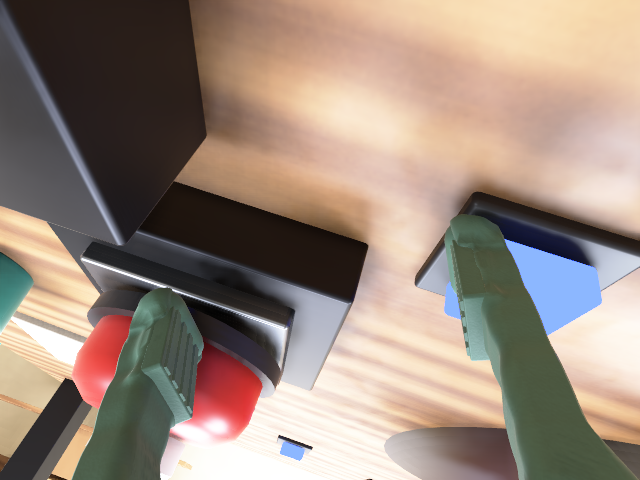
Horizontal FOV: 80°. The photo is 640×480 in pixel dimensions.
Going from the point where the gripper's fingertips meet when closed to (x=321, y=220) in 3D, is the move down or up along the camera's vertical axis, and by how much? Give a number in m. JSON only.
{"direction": "up", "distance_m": 0.024}

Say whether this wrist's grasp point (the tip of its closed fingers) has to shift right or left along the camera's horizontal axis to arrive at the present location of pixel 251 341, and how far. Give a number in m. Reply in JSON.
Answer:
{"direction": "left", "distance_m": 0.027}

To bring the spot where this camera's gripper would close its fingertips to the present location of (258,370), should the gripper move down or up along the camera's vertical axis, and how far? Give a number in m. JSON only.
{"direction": "down", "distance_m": 0.037}

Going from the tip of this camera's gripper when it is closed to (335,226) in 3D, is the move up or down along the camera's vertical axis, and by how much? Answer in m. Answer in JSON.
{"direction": "up", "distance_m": 0.022}

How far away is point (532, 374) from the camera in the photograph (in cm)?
7.0

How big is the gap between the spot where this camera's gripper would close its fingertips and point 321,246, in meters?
0.020

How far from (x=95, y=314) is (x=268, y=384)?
0.081m

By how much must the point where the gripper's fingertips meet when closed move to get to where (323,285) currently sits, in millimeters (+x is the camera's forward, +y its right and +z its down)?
(4, 3, 0)

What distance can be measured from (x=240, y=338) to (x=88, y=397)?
62mm

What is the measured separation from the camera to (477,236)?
0.112 m

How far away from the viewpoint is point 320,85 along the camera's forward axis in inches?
4.09

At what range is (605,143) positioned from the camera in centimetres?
9.4

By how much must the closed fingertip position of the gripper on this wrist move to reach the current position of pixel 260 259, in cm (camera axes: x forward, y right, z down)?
(0.6, -2.1, -1.0)

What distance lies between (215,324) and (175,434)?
48 mm

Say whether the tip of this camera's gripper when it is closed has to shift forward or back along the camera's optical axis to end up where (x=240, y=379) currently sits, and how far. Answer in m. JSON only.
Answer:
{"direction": "forward", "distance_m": 0.021}

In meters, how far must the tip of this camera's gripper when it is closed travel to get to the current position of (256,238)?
0.031

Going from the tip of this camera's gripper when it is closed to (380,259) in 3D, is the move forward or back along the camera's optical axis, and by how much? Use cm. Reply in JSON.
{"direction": "forward", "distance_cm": 2.3}

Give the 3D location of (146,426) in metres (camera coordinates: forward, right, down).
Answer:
(0.092, -0.042, 0.045)

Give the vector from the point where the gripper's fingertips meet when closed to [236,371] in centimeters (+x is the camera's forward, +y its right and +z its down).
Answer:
(2.0, -3.2, 3.6)

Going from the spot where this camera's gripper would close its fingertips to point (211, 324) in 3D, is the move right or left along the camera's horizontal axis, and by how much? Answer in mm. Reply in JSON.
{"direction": "left", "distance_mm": 40}
